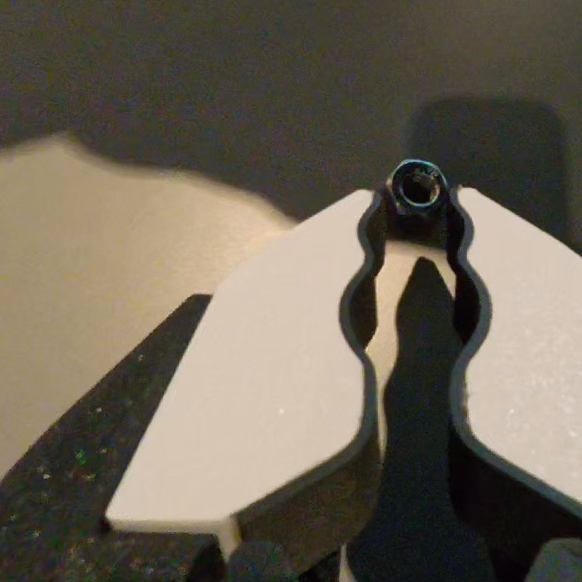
Operator: How far is the nut at 417,194 from where the picture was taken?
Robot: Roughly 5.7 inches from the viewpoint.
Operator: If I'm looking through this camera, how far away is point 277,83?
Robot: Maybe 6.8 inches.
Operator: Report the depth value at point 509,312.
Robot: About 3.5 inches from the camera.
Operator: I'm wondering how far point 230,313 is from the nut at 417,194.
Robot: It comes to 2.8 inches.
Operator: How far away does point 312,419 sit from the point where this was shot?
Robot: About 3.0 inches.
Operator: In this image, is point 149,394 over 2.5 inches away from the camera? (yes/no)
Robot: Yes.
Operator: What's the range from the camera to point 403,556?
Robot: Somewhere near 5.6 inches.
Operator: Who is nearer to the camera, point 230,313 or point 418,268?
Robot: Point 230,313 is nearer the lens.
